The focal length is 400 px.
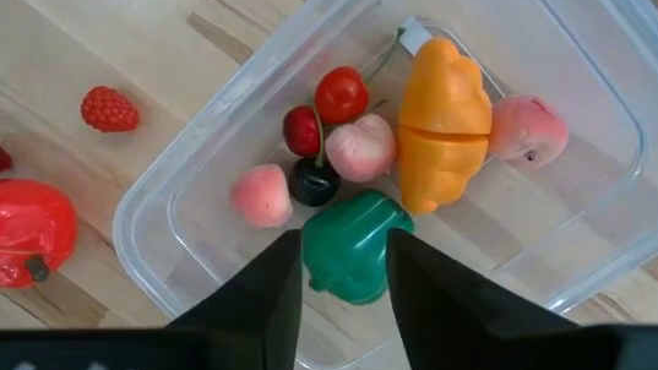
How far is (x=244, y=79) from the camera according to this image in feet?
0.674

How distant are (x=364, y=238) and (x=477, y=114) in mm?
69

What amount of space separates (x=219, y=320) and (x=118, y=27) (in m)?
0.202

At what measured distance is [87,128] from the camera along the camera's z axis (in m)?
0.221

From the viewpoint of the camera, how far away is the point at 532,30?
18.5 cm

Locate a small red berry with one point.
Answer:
[108, 110]

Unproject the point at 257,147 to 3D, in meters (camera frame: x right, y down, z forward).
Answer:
(-0.039, -0.020, 0.215)

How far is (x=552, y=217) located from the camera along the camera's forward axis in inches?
8.18

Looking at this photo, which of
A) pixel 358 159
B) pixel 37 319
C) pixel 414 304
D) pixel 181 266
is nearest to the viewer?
pixel 414 304

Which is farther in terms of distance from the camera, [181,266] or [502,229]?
[181,266]

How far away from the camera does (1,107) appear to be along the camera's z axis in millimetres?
223

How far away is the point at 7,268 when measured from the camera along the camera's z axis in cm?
19.8

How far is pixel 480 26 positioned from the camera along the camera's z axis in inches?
7.33

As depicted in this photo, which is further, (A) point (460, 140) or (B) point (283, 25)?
(B) point (283, 25)

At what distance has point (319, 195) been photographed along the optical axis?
0.634ft

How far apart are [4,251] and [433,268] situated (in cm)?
21.8

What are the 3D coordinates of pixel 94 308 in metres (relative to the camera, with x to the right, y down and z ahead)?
(-0.154, 0.081, 0.254)

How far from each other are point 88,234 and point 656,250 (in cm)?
31.6
